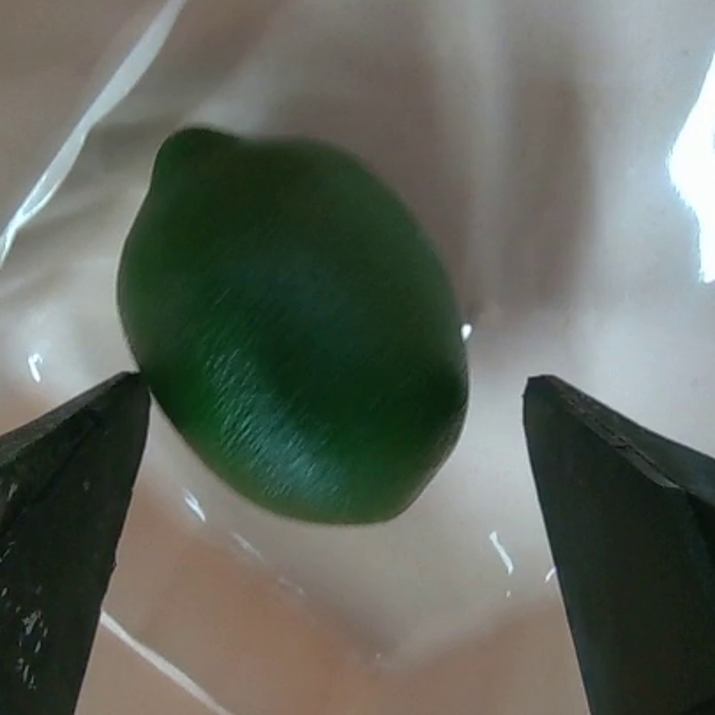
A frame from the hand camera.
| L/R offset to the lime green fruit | Left: 0.8 centimetres |
